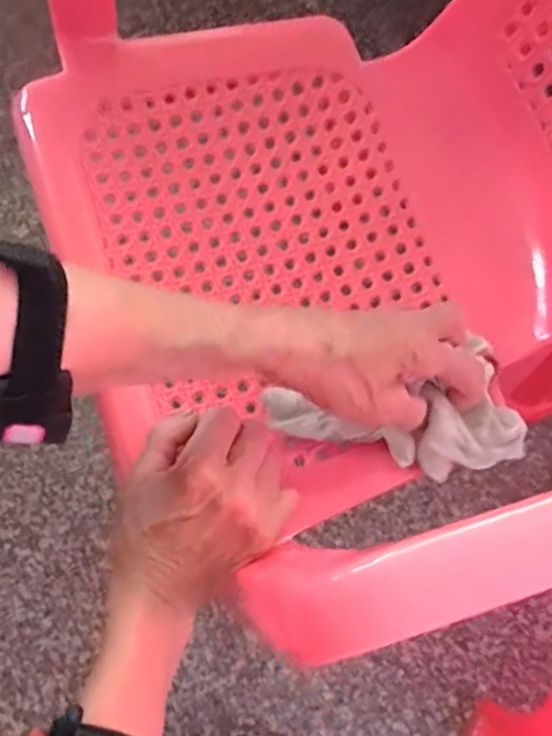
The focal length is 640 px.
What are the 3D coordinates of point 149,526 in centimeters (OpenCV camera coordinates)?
(-7.1, 8.9, 34.4)

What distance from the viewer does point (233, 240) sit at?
48.3cm

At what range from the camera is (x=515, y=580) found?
0.230 meters

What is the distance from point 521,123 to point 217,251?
22.1 cm

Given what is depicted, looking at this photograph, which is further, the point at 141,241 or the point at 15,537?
the point at 15,537

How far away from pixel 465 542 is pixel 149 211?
1.104 ft

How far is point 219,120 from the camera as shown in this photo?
0.494 metres

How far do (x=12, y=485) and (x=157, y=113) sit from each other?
42.4 centimetres

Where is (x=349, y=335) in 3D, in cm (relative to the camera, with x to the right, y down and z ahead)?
(3.8, -1.6, 34.6)

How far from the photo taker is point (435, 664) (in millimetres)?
698

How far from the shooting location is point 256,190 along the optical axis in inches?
19.46

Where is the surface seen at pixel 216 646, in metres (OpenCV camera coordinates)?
(-0.065, 0.304, 0.667)

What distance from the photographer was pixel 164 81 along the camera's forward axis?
1.590ft

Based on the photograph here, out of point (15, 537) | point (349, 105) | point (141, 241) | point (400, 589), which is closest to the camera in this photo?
point (400, 589)

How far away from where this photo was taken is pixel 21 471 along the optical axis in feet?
2.214

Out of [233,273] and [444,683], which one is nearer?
[233,273]

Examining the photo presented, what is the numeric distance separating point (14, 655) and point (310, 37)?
0.649 meters

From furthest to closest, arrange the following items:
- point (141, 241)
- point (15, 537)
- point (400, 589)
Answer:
point (15, 537) > point (141, 241) > point (400, 589)

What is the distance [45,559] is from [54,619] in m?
0.066

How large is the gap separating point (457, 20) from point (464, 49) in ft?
0.061

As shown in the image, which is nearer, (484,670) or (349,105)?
(349,105)

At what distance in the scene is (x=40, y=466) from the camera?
0.679 meters

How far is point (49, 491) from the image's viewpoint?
680 millimetres
